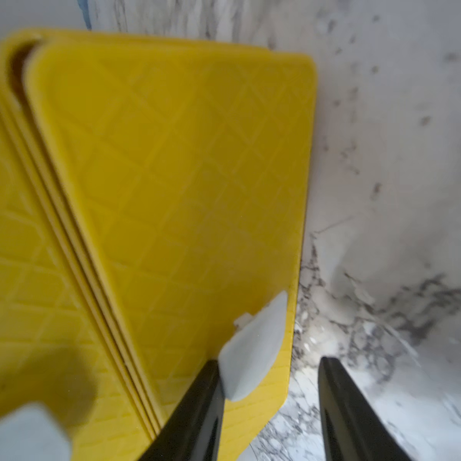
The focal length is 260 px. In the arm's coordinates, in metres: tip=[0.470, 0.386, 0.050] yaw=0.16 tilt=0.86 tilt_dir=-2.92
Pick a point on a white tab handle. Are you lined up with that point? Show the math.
White tab handle: at (254, 352)
Going straight down, the gripper lands at: (333, 318)
Gap right in the image ≈ -0.010 m
Gap up in the image ≈ 0.003 m
Image right, in the arm's axes = (cos(yaw), sin(yaw)) = (cos(0.16), sin(0.16)) = (0.987, 0.159)
Image up, in the arm's axes = (-sin(yaw), cos(yaw)) = (-0.159, 0.987)
Move = gap right × image right + gap up × image up = -0.010 × (0.987, 0.159) + 0.003 × (-0.159, 0.987) = (-0.010, 0.001) m
New position = tip + move = (0.470, 0.386) + (-0.010, 0.001) = (0.460, 0.387) m
Distance to move = √((-0.010)² + 0.001²) = 0.010 m
Lined up (within 0.02 m)? 0.010 < 0.02, so yes
